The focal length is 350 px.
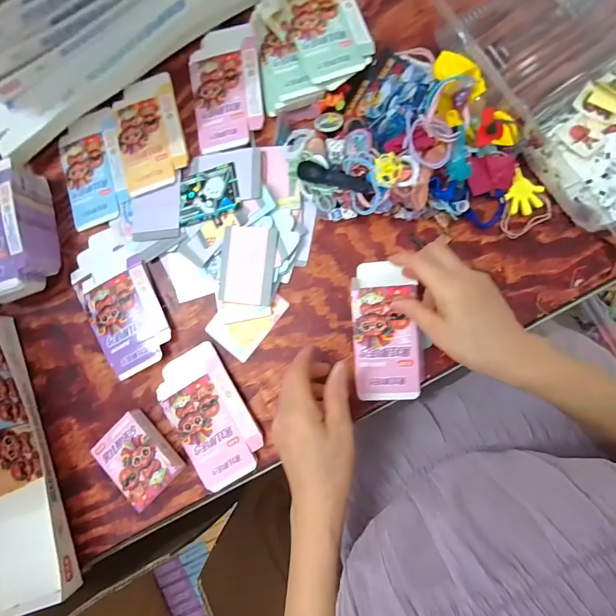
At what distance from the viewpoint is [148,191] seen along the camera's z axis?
43.5cm

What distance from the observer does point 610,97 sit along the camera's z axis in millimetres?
340

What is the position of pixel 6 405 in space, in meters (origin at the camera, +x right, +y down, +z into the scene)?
(-0.345, 0.112, 0.399)

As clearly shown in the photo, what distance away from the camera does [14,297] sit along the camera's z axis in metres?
0.412

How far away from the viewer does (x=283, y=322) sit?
40.2cm

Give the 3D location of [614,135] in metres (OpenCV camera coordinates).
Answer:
(0.297, -0.168, 0.338)

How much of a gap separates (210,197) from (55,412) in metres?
0.328

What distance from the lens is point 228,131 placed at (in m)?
0.424

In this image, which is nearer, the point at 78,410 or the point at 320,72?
the point at 320,72

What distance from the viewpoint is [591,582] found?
15.9cm

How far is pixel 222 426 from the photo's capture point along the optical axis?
0.397m

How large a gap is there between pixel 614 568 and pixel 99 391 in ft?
1.584

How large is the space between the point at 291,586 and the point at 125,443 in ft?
0.760

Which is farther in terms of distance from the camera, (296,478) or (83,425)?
(83,425)

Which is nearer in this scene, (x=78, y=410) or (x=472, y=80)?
(x=472, y=80)

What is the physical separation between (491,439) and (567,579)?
178 mm

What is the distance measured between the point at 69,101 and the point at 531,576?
1.990 feet

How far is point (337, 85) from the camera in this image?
395mm

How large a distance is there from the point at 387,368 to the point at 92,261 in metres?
0.383

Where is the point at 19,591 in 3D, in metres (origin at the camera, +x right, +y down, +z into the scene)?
(-0.347, 0.341, 0.418)

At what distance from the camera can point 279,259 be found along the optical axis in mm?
400

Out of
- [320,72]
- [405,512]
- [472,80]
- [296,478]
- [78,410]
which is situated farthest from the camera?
[78,410]

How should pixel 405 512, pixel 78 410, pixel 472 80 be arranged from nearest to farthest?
1. pixel 405 512
2. pixel 472 80
3. pixel 78 410
